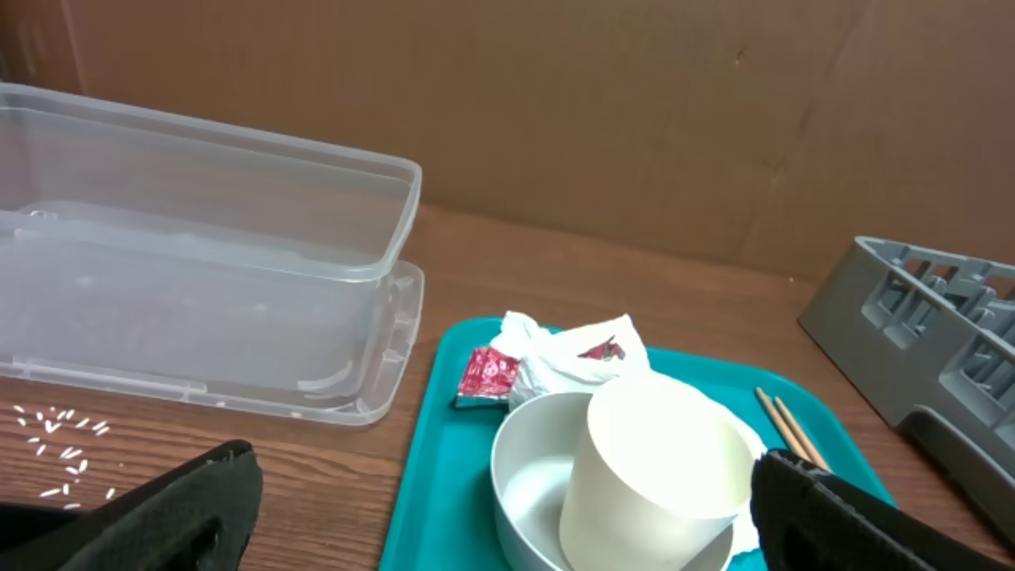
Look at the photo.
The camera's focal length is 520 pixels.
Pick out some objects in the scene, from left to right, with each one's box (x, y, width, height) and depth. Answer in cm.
1. clear plastic container: [0, 84, 423, 341]; 25.0 cm
2. teal tray: [379, 317, 514, 254]; 26.6 cm
3. red snack wrapper: [455, 347, 65, 61]; 32.6 cm
4. crumpled white napkin: [490, 311, 278, 244]; 34.1 cm
5. white bowl: [492, 393, 241, 178]; 28.9 cm
6. white cup: [560, 373, 193, 198]; 20.3 cm
7. gray plastic basket: [799, 236, 216, 305]; 40.8 cm

